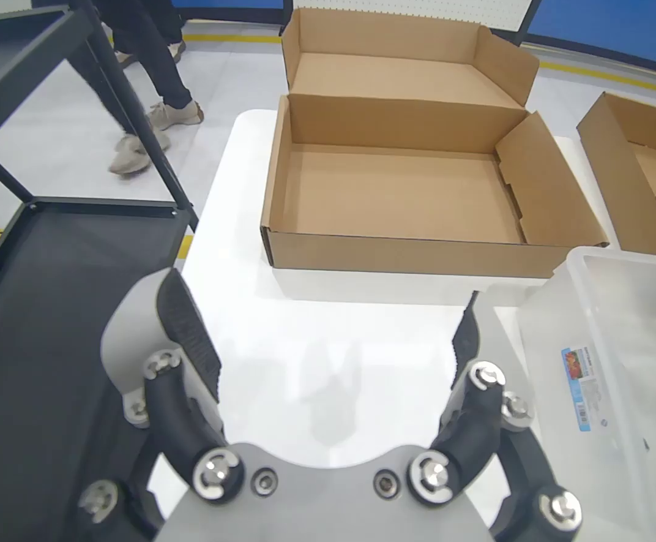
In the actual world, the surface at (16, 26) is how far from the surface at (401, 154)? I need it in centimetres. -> 49 centimeters
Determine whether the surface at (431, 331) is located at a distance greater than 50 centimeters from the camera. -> nope
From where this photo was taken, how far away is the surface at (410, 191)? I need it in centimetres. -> 38 centimeters
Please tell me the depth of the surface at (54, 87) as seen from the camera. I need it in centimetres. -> 139 centimeters
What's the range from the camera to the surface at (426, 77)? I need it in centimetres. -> 43 centimeters
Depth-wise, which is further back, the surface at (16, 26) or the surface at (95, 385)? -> the surface at (95, 385)
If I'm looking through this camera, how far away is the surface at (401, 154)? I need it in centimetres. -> 41 centimeters
